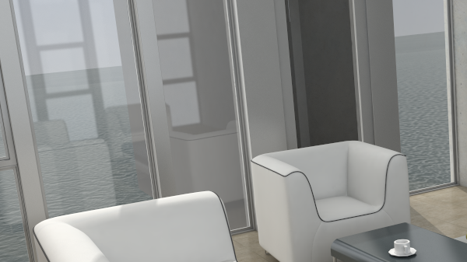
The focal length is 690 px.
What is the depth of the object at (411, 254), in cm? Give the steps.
Endpoints: (388, 252), (416, 251)
Physical size ≈ 13.8 cm
Apparent size = √((416 − 388)² + (252 − 251)²) = 28 px
Distance from the camera = focal length × physical size / apparent size = 690 × 13.8 / 28 = 340.1 cm
